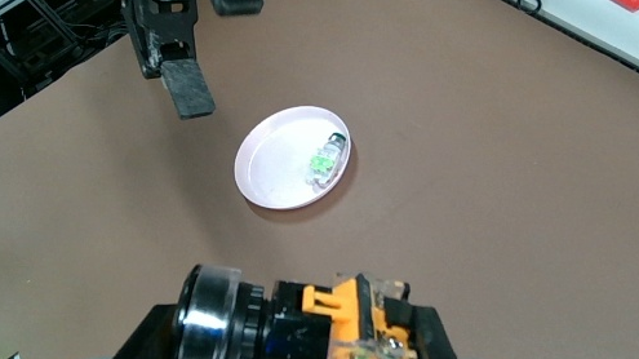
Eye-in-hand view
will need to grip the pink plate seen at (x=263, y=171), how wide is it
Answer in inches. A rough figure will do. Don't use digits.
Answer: seven inches
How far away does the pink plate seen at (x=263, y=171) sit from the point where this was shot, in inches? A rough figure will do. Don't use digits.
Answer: twenty-nine inches
